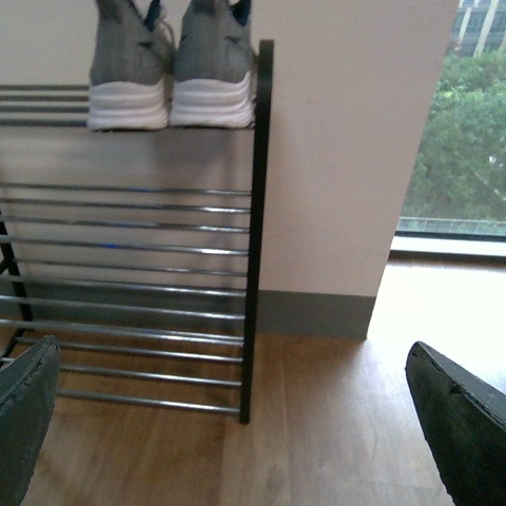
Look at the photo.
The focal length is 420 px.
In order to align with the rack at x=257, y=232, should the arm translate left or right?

For the rack at x=257, y=232, it's right.

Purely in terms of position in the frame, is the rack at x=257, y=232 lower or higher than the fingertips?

The rack at x=257, y=232 is higher in the frame.

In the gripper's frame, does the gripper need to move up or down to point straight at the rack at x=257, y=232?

It's down.

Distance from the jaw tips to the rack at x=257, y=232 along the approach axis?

35.2 centimeters from the fingertips.

